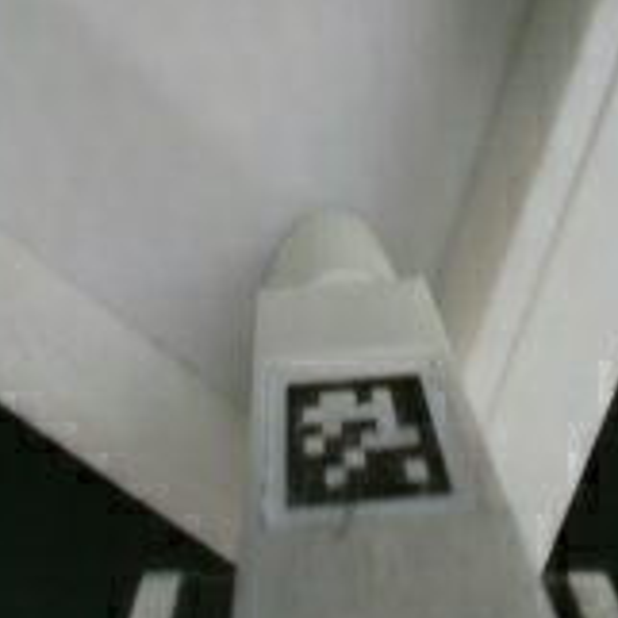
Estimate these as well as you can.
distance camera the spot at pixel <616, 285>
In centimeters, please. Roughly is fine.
11 centimeters
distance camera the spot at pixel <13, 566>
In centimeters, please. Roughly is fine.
15 centimeters
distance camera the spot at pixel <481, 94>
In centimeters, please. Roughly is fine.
13 centimeters
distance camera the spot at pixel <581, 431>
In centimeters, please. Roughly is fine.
12 centimeters
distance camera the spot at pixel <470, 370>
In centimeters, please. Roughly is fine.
12 centimeters
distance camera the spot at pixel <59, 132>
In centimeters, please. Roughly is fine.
13 centimeters
